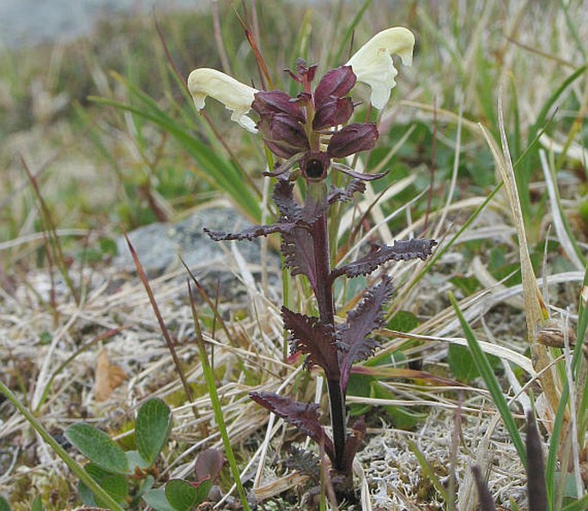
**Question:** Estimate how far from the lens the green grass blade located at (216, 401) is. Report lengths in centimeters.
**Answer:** 20.9 centimetres

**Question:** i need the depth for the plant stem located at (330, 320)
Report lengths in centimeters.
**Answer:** 21.3 centimetres

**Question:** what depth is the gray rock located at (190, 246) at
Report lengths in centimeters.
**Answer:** 37.1 centimetres

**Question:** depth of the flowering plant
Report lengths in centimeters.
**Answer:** 20.1 centimetres

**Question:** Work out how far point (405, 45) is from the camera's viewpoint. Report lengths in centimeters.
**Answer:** 20.7 centimetres

